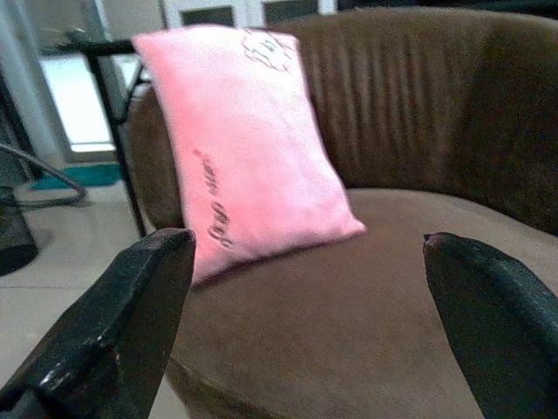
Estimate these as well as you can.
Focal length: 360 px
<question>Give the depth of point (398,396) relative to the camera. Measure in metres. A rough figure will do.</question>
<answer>Estimated at 0.34 metres.</answer>
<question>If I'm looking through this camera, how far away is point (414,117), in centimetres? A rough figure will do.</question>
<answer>Around 69 centimetres.</answer>
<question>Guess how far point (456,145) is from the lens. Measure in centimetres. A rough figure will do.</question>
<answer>I'd say 67 centimetres.</answer>
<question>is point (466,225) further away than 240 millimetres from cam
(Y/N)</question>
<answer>Y</answer>
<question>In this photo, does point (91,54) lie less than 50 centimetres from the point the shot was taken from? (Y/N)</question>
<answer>N</answer>
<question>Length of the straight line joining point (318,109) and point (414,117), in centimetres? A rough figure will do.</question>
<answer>The distance is about 19 centimetres.</answer>
